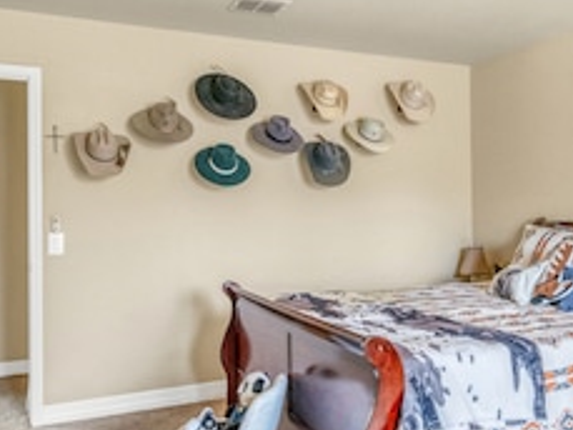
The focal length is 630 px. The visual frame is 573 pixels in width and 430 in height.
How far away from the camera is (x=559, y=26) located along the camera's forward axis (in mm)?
3958

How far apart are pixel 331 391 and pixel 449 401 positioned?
45cm

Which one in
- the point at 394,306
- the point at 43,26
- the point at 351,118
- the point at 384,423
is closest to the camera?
the point at 384,423

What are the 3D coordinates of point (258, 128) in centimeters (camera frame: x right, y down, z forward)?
(-16, -55, 426)

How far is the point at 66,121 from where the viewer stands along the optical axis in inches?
153

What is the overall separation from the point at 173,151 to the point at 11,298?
2.04 m

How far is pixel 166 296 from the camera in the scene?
4125mm

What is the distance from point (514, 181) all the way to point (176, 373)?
8.94ft

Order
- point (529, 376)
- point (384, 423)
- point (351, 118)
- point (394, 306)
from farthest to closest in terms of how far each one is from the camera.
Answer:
point (351, 118)
point (394, 306)
point (529, 376)
point (384, 423)

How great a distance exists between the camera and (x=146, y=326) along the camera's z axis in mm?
4071

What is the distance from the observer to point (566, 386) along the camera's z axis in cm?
216

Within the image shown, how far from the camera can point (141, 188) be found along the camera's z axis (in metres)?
4.07

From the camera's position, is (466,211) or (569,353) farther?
(466,211)

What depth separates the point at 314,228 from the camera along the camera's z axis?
14.7 feet

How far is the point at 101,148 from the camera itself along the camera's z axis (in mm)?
3810

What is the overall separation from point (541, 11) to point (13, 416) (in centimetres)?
399

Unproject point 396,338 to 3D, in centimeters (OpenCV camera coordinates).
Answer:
(40, 45, 220)

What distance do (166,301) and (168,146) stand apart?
990 mm

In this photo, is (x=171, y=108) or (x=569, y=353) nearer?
(x=569, y=353)

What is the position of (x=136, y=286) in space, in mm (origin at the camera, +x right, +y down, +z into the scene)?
(-930, 468, 4050)

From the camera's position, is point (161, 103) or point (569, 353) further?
point (161, 103)

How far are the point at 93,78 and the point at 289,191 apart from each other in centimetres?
141

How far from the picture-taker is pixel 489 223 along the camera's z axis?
478cm
